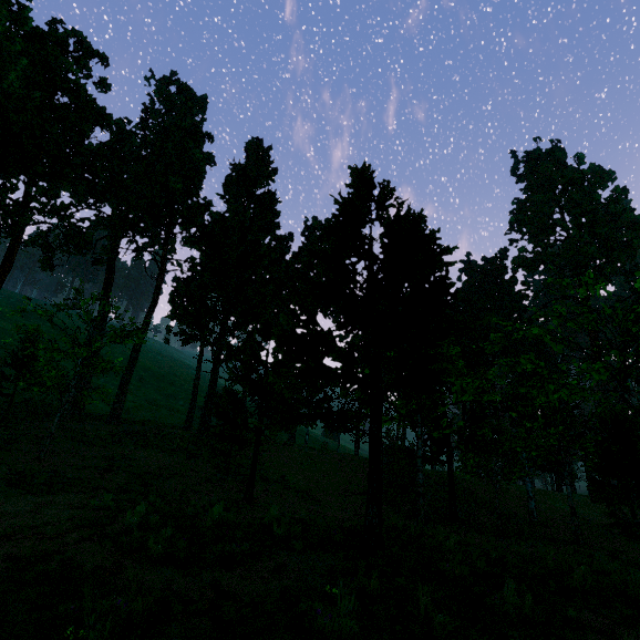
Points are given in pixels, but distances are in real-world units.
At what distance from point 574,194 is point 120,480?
192 feet

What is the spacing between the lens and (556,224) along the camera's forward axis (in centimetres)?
5048

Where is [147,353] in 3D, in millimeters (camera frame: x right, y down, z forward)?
(-33926, 6624, 71066)

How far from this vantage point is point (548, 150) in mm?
55860

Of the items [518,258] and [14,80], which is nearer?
[14,80]

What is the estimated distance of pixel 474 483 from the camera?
110 feet

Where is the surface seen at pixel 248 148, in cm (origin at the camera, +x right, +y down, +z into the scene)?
(-824, -1977, 4093)

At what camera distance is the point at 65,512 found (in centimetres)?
965

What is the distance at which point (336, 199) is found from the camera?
9287 millimetres

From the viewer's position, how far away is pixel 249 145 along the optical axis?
40.9 meters

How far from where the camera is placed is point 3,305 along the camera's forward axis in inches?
2393

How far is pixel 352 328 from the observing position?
27.3ft

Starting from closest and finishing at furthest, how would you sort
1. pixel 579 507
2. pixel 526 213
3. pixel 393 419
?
pixel 393 419 → pixel 579 507 → pixel 526 213

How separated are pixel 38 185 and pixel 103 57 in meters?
15.8

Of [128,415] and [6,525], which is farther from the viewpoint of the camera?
[128,415]

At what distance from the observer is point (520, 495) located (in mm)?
34528

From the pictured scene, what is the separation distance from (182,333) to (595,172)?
60.1 m

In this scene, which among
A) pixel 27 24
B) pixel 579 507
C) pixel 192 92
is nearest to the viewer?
pixel 27 24

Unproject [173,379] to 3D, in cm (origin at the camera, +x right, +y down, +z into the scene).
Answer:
(-2505, 1009, 6151)

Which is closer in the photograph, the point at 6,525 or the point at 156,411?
the point at 6,525

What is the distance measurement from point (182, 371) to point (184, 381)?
6296 millimetres

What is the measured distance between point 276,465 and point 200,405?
31.0 m

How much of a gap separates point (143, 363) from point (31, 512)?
5816 cm
